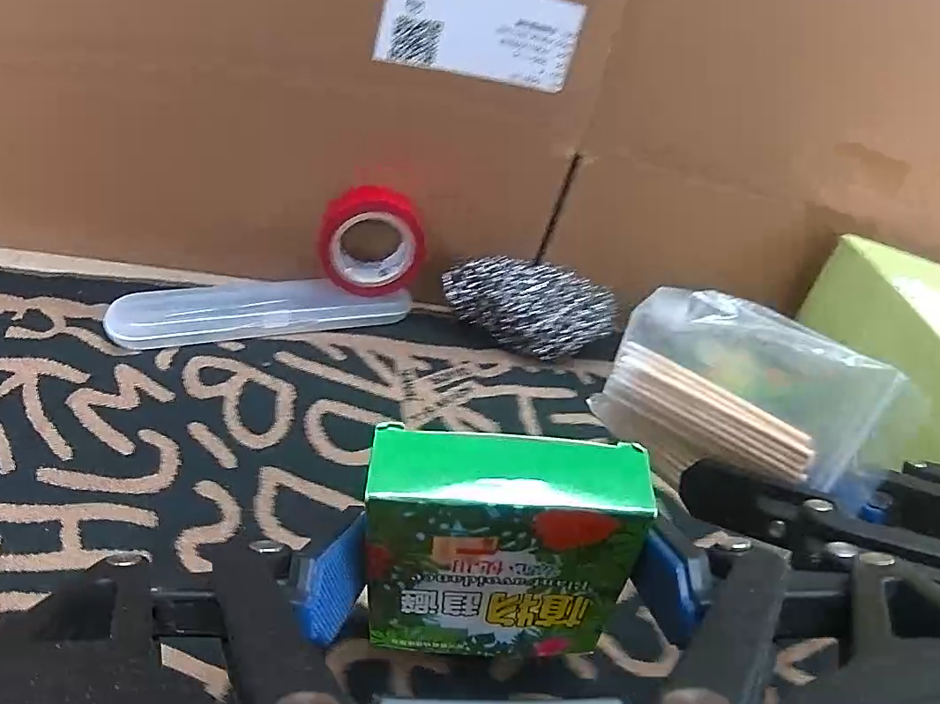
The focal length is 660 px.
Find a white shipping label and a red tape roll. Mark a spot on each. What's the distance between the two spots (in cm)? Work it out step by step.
White shipping label: pixel (447, 22), depth ≈ 23.5 cm
Red tape roll: pixel (364, 277), depth ≈ 28.4 cm
Gap in the image plane ≈ 10.5 cm
Depth gap = 28.4 - 23.5 = 4.9 cm
Total distance = sqrt(gap in the image plane^2 + depth gap^2) = sqrt(10.5^2 + 4.9^2) = 11.6 cm
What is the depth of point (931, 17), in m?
0.258
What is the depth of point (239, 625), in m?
0.075
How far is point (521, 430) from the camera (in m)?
0.257
